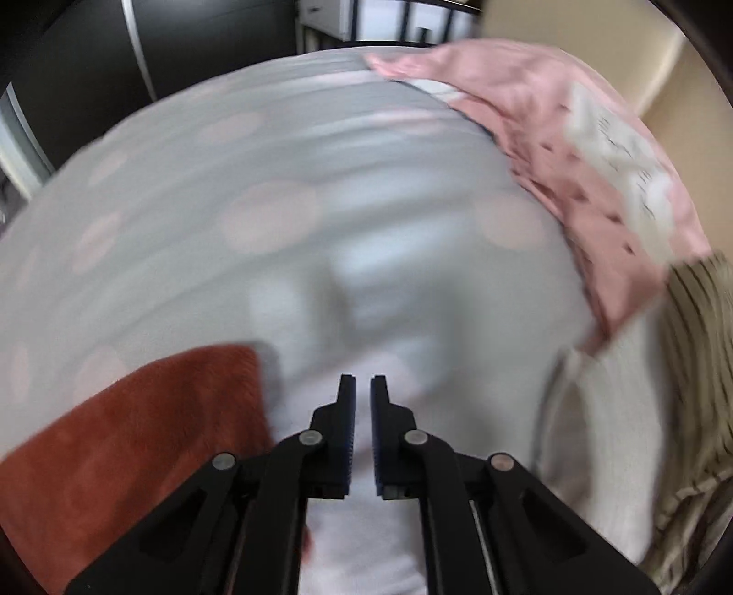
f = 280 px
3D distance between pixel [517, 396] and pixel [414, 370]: 7 cm
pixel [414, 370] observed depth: 15 cm
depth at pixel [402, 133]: 23 cm
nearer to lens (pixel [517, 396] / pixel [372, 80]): pixel [517, 396]
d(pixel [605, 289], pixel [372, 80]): 36 cm
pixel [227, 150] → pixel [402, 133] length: 17 cm
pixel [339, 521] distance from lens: 12 cm
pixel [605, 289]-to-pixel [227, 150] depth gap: 6 cm
